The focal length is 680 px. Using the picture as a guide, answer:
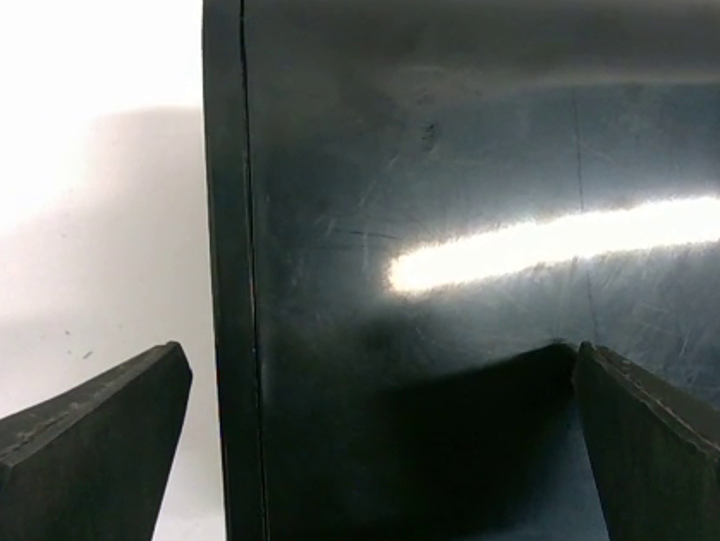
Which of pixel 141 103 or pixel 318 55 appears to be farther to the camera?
pixel 141 103

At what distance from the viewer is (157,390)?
136 mm

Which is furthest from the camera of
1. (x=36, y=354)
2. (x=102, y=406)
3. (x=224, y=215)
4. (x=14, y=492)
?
(x=36, y=354)

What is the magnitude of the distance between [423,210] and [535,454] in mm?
59

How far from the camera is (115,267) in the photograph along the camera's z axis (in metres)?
0.313

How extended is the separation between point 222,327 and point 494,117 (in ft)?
0.235

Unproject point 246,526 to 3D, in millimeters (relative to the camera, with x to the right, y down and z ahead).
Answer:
(-23, 52, 138)

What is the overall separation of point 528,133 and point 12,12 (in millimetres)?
263

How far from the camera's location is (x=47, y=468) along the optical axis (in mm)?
95

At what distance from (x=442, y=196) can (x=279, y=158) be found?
0.035 meters

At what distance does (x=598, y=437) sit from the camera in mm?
131

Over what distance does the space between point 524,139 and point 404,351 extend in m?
0.052

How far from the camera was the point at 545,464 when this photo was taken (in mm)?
146

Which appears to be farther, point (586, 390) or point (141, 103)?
point (141, 103)

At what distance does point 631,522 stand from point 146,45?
0.287 metres

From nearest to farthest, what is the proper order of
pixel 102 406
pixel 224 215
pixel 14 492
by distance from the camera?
pixel 14 492, pixel 102 406, pixel 224 215

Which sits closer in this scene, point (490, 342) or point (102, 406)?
point (102, 406)

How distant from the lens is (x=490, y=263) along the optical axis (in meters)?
0.143

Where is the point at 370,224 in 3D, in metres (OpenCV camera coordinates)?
(0.002, -0.010, 0.140)

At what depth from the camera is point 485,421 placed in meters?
0.144

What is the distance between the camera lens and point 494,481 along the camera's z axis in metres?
0.144

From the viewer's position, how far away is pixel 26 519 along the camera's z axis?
9.0 centimetres

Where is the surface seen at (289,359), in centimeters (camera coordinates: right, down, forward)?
(-1.4, 1.8, 13.8)
